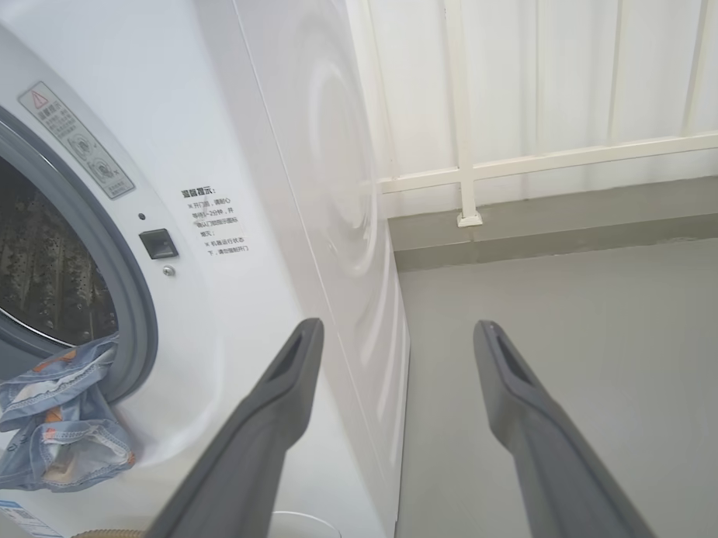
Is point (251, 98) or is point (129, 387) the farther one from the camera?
Point (129, 387).
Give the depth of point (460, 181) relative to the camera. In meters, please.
0.985 m.
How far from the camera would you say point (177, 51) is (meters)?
0.202 m.
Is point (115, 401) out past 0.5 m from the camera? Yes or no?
No.
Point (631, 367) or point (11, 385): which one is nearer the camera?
Point (11, 385).
